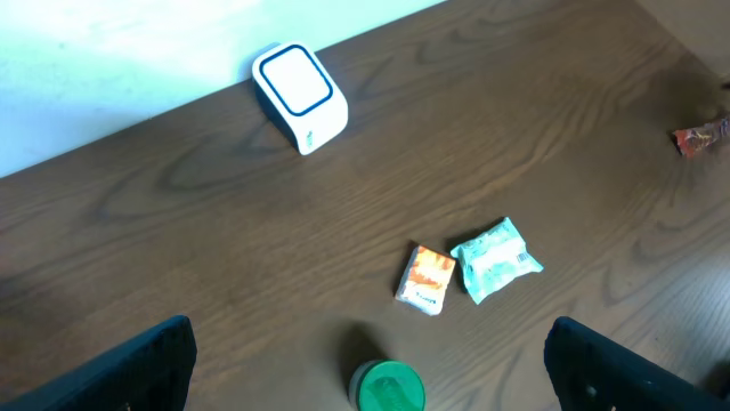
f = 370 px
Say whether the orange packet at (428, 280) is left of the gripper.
no
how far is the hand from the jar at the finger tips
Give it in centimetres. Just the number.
29.9
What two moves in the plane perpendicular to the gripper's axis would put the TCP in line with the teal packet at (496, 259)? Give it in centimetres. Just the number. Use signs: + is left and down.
(-17.1, 20.8)
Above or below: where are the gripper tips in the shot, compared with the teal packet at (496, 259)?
below
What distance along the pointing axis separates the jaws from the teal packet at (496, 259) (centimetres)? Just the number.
33.9
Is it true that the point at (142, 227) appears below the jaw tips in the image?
no
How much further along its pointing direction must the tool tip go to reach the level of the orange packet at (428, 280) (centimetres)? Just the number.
30.1
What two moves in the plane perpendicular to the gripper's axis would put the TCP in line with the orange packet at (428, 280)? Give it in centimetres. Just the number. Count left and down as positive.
(-7.5, 21.2)
